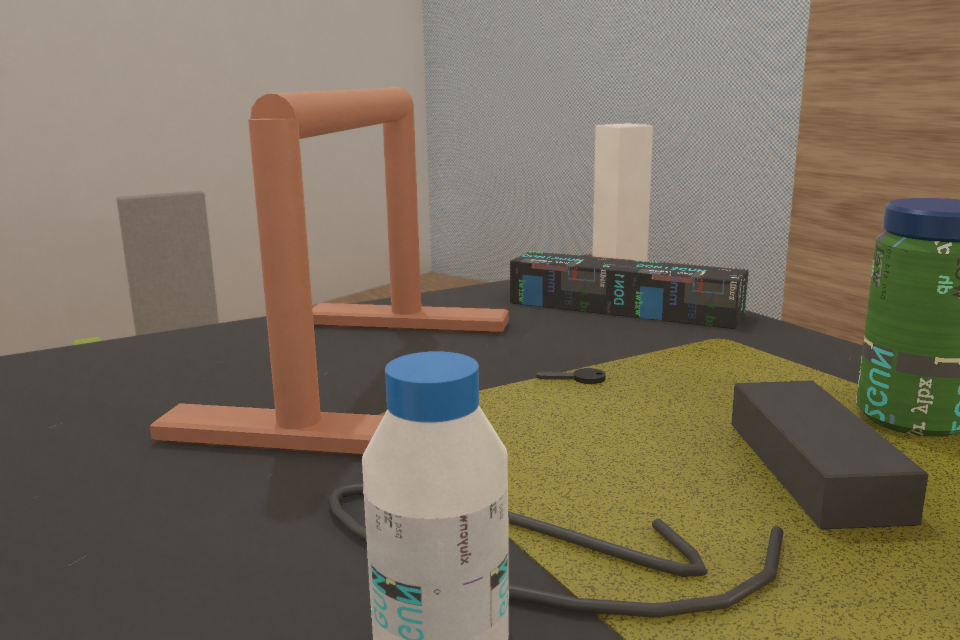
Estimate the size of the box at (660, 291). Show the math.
Actual span ≈ 19.4 cm
Endpoints: (510, 279), (745, 299)
Span in the image = sqrt((745 - 510)^2 + (299 - 279)^2) = 236 px
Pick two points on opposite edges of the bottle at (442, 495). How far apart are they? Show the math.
Actual span ≈ 4.6 cm
Endpoints: (364, 496), (507, 495)
Span in the image = sqrt((507 - 364)^2 + (496 - 495)^2) = 143 px
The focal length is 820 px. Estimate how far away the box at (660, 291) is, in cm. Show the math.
Depth = focal length * actual span / span in the image = 820 * 19.4 / 236 = 67.4 cm
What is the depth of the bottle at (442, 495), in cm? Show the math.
Depth = focal length * actual span / span in the image = 820 * 4.6 / 143 = 26.4 cm
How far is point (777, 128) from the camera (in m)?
3.439
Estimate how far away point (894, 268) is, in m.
0.427
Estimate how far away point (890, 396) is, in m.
0.441
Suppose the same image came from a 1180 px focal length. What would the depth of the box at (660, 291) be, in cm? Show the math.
Depth = focal length * actual span / span in the image = 1180 * 19.4 / 236 = 97.0 cm
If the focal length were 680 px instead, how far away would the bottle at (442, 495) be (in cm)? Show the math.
Depth = focal length * actual span / span in the image = 680 * 4.6 / 143 = 21.9 cm
